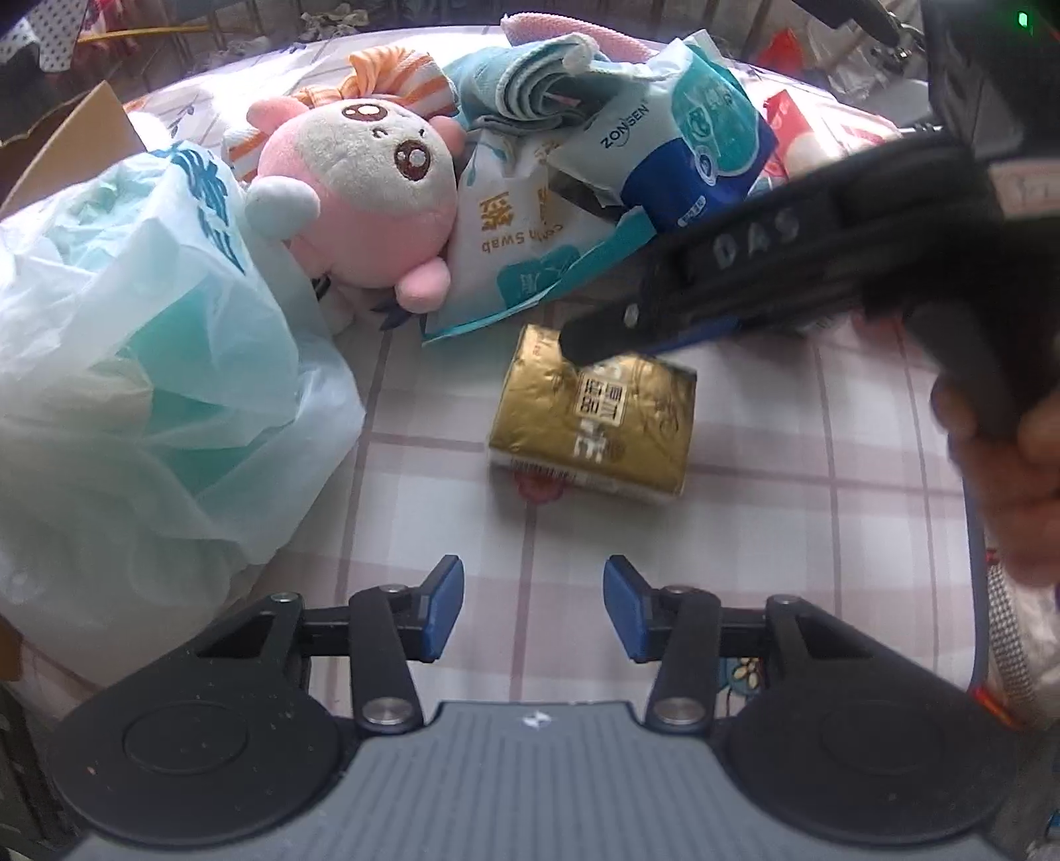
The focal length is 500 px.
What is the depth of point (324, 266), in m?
0.183
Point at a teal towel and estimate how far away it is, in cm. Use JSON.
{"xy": [546, 85], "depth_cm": 17.1}
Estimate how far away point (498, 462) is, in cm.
19.7
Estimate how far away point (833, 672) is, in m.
0.062
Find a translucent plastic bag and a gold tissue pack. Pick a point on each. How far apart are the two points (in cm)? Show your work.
Translucent plastic bag: at (178, 416), depth ~ 11.2 cm
Gold tissue pack: at (609, 426), depth ~ 18.3 cm
Offset across the image ~ 12.7 cm
Depth offset = 18.3 - 11.2 = 7.1 cm
Distance = sqrt(offset across the image**2 + depth offset**2) = sqrt(12.7**2 + 7.1**2) = 14.5 cm
